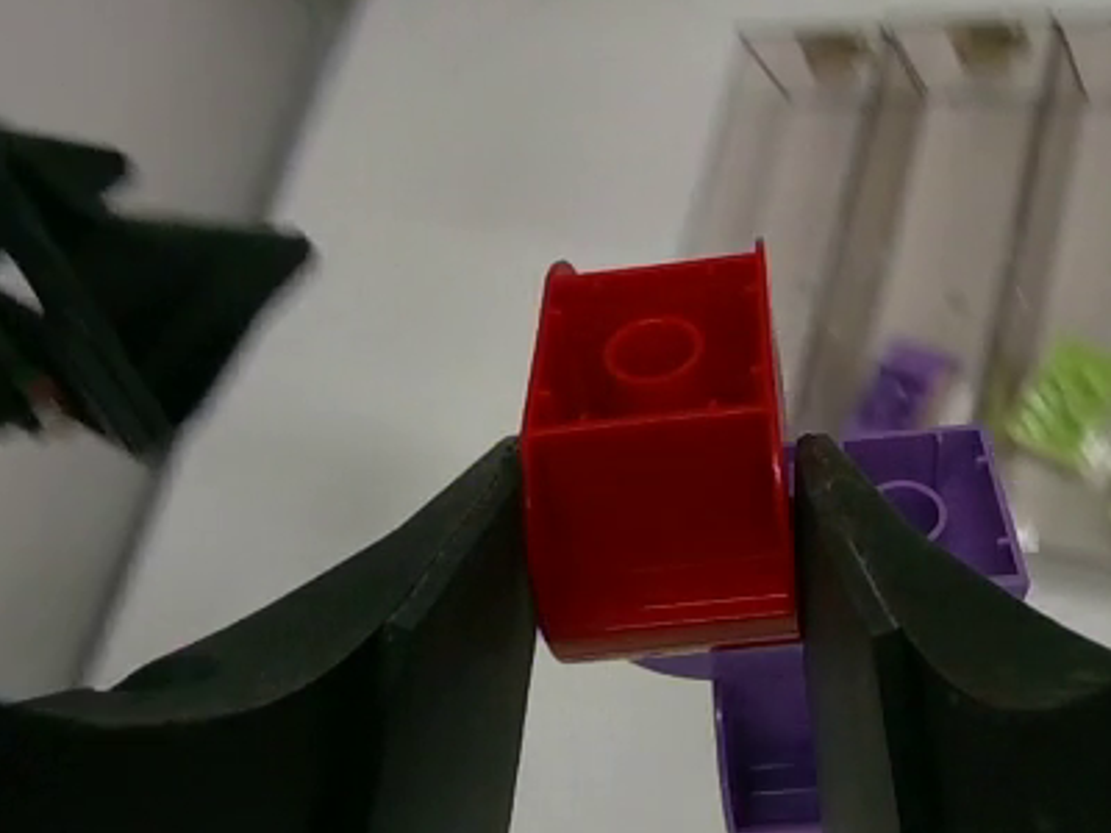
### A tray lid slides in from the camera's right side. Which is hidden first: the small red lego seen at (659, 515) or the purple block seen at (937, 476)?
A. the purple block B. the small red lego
A.

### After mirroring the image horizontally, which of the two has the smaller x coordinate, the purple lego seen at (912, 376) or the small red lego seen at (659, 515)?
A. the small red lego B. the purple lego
B.

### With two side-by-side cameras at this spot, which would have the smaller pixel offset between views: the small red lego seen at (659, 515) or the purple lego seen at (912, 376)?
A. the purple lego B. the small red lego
A.

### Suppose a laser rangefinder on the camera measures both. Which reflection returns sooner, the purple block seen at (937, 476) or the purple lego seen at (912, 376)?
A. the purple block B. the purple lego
A.

